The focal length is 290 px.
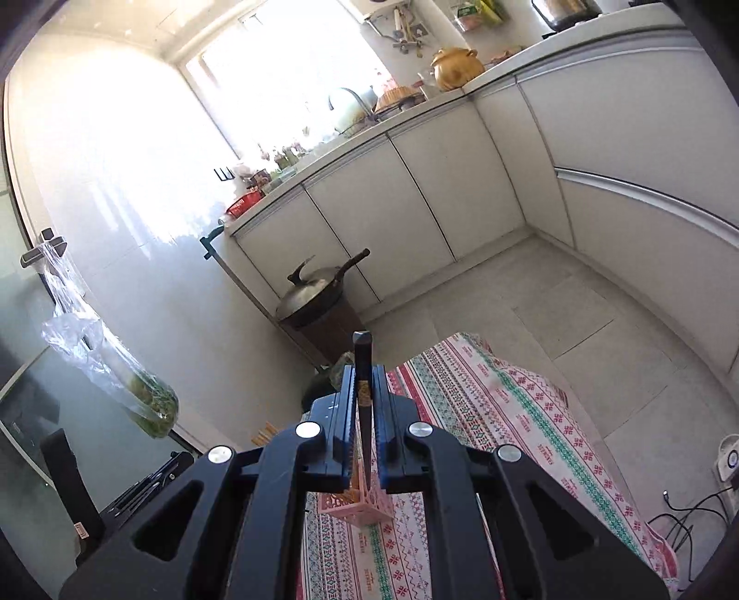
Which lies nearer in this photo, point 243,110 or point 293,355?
point 293,355

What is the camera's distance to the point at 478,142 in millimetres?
981

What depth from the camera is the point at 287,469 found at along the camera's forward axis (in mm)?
61

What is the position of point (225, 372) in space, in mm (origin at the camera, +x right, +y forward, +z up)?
(-435, 797, -210)

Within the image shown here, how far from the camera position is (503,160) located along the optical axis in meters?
1.012

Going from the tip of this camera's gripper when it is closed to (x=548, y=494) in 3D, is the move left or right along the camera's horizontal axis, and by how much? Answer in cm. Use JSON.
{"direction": "right", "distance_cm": 4.4}

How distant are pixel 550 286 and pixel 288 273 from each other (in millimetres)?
1101

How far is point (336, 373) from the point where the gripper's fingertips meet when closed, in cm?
83.9

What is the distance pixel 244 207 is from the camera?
119.0 cm

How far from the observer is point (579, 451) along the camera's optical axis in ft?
0.884

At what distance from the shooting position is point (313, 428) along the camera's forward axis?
78 mm

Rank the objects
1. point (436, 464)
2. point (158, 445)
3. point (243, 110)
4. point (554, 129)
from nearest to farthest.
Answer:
point (436, 464), point (158, 445), point (554, 129), point (243, 110)

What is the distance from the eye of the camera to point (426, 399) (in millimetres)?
518

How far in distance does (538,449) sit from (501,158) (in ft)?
3.742

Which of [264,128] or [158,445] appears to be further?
[264,128]

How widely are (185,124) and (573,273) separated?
1.999 meters

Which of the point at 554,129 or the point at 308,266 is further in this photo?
the point at 308,266

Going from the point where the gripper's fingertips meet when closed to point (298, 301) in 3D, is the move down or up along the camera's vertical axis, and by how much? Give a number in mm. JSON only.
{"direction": "up", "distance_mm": 49}

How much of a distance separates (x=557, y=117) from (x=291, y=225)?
3.506 feet

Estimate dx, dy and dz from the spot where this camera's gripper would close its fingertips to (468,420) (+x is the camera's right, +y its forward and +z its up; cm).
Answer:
(17.1, 29.5, -15.6)

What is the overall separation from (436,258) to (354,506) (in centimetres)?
110.5

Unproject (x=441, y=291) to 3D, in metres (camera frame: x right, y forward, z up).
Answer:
(0.356, 1.297, 0.062)

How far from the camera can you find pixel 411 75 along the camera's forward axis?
1234mm

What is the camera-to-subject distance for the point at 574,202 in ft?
2.229

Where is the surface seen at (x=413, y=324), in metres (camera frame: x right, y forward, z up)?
(0.212, 1.227, -0.083)

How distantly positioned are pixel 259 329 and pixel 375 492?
0.863 m

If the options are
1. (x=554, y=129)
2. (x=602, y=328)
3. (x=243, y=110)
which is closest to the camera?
(x=554, y=129)
